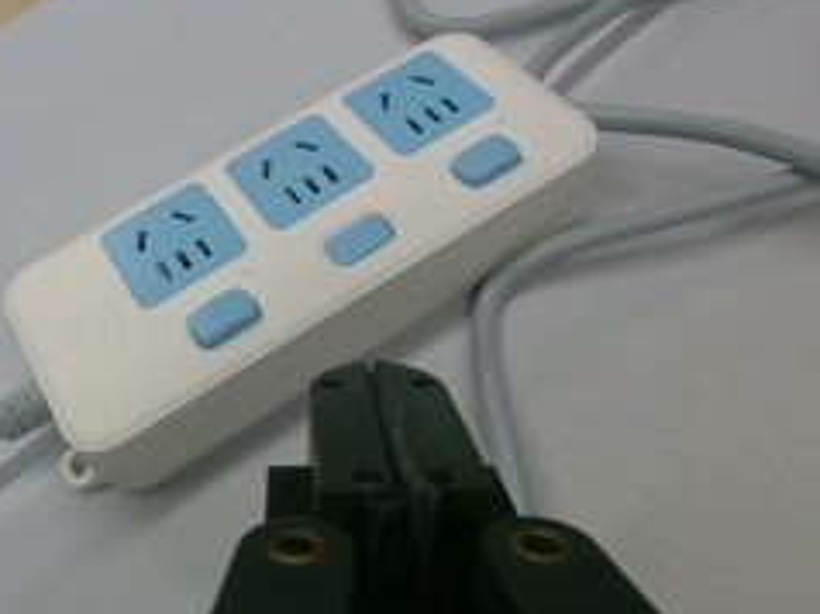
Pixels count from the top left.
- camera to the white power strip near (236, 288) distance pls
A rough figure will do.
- It's roughly 8 in from the lens.
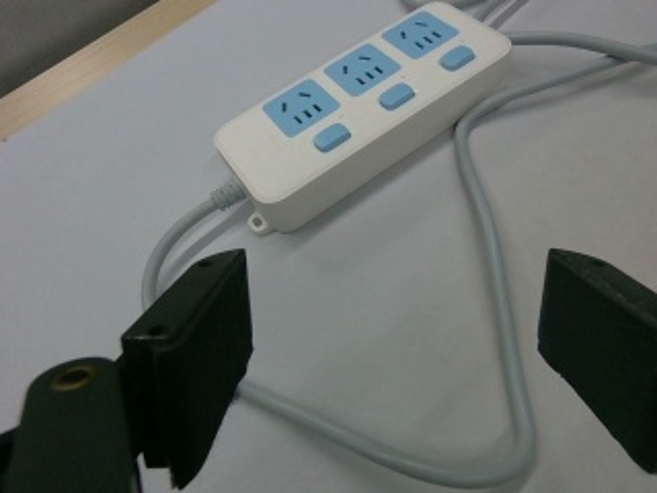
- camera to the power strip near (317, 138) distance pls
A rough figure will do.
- It's roughly 9 in from the lens.
